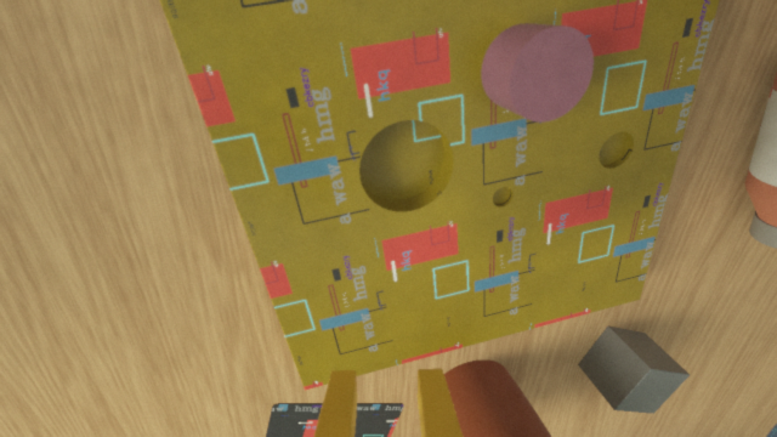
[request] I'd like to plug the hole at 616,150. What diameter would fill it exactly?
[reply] approximately 0.7 inches
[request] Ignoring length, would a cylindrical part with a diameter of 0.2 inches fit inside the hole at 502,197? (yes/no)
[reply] yes
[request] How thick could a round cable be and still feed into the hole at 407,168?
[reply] approximately 1.5 inches
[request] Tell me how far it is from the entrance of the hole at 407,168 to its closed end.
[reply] approximately 0.5 inches
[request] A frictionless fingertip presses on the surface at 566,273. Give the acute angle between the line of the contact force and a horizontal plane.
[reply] approximately 90°
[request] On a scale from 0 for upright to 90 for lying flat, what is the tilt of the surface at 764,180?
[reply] approximately 8°
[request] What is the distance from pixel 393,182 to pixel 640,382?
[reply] approximately 8.1 inches
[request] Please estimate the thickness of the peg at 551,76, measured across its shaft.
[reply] approximately 1.2 inches
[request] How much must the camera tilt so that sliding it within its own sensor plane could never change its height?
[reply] approximately 31°
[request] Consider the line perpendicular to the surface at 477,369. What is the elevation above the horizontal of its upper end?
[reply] approximately 5°
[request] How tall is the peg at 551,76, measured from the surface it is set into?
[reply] approximately 0.9 inches
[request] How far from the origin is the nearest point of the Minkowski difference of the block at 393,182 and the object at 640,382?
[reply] approximately 1.7 inches
